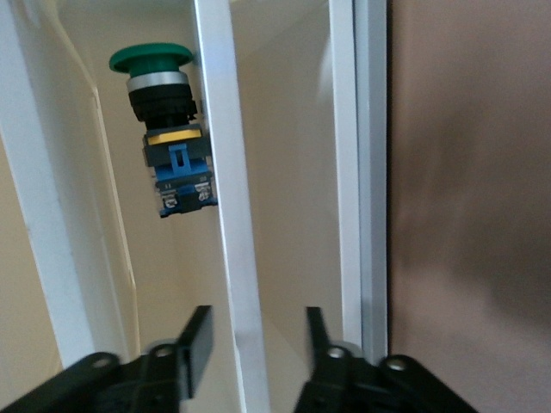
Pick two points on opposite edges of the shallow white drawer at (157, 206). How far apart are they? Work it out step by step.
Real size ≈ 15.8 cm
Opposite edges: (19, 206), (385, 206)
Size in the image = 385 − 19 = 366 px
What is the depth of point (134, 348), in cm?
31.6
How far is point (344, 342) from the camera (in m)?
0.140
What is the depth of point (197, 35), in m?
0.119
